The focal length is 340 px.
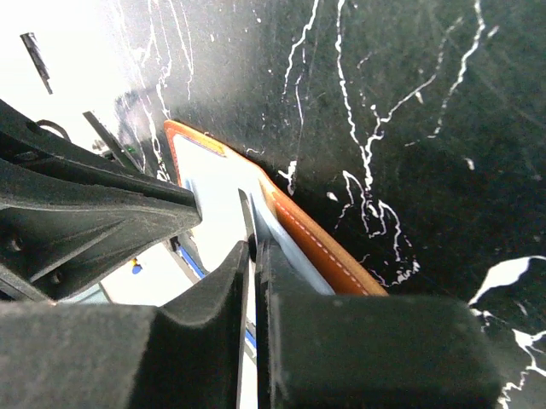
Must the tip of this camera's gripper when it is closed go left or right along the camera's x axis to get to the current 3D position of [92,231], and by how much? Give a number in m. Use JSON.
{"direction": "left", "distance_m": 0.074}

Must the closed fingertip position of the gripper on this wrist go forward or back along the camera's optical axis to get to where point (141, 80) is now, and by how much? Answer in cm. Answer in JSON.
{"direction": "forward", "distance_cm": 4.2}

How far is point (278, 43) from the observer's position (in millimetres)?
91

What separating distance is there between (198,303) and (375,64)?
0.214 feet

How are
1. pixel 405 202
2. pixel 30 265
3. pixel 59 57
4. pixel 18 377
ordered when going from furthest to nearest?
pixel 59 57 > pixel 30 265 > pixel 405 202 > pixel 18 377

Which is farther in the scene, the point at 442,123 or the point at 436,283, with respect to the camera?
the point at 436,283

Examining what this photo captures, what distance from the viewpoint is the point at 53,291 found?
0.15 metres

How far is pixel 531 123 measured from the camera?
54 mm

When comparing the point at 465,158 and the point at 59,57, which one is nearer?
the point at 465,158

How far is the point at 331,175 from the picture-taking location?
0.10 metres

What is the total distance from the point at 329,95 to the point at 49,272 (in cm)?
14.8

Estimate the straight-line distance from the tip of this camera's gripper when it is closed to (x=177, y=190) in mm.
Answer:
56

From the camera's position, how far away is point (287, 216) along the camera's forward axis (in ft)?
0.38

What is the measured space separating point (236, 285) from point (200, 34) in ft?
0.29

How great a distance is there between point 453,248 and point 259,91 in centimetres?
7.3

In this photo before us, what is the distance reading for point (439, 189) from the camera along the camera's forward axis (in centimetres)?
7.3

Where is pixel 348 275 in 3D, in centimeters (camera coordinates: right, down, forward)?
(2.2, 2.0, 9.8)

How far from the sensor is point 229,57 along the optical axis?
112 millimetres

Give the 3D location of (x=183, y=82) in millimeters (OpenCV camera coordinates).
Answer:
(-40, -56, 148)

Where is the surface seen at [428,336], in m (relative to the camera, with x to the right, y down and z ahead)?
(0.015, 0.012, 0.032)

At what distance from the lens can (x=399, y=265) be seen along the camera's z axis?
0.10m

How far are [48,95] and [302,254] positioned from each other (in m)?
0.62

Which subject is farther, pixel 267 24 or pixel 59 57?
pixel 59 57

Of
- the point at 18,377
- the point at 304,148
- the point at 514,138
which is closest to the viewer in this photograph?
the point at 18,377

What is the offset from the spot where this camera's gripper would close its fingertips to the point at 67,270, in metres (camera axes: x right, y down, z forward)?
(-0.091, 0.014, 0.011)

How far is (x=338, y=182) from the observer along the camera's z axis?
0.10m

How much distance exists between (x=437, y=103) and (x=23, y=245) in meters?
0.16
